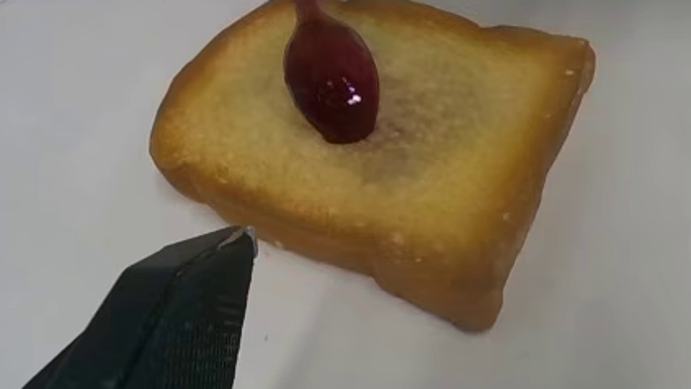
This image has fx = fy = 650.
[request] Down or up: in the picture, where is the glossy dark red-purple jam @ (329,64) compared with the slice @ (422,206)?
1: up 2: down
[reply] 1: up
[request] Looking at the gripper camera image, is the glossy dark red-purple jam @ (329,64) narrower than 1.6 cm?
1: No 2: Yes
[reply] 1: No
